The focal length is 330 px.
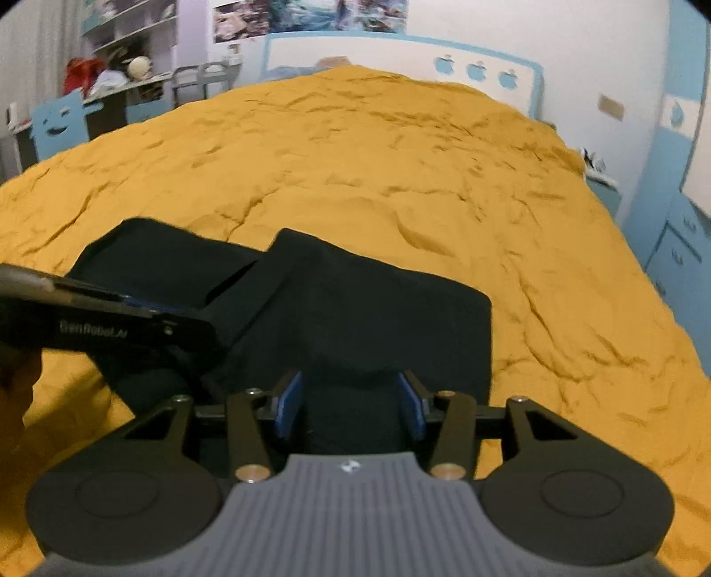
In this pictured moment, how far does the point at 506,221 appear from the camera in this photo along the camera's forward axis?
44.2cm

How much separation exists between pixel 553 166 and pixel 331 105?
2.605 feet

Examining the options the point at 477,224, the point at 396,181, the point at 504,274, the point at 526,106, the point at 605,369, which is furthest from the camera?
the point at 526,106

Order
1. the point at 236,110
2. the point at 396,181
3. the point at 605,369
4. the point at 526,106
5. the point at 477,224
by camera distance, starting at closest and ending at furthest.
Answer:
1. the point at 605,369
2. the point at 477,224
3. the point at 396,181
4. the point at 236,110
5. the point at 526,106

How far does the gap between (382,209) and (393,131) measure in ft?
2.005

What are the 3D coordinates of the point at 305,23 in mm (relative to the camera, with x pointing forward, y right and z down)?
(1423, -281, -1604)

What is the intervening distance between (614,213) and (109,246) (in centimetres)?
182.3

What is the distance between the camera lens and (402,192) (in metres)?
0.469

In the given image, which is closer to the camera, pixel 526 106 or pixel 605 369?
pixel 605 369

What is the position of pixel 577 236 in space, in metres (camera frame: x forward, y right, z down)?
(0.442, 0.365, -0.099)

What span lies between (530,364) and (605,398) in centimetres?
7.7

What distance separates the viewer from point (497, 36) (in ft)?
3.912

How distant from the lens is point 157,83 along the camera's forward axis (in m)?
1.470

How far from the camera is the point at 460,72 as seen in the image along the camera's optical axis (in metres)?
1.349

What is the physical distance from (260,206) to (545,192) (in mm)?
552

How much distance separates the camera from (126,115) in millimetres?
1616

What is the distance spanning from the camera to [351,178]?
0.515 meters

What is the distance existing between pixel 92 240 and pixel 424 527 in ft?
1.577

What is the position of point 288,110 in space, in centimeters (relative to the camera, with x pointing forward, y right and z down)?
(102.2, -23.0, -66.1)

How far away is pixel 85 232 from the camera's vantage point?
13.97 inches

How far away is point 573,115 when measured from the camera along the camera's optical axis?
1289 mm

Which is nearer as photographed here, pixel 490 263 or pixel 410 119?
pixel 490 263
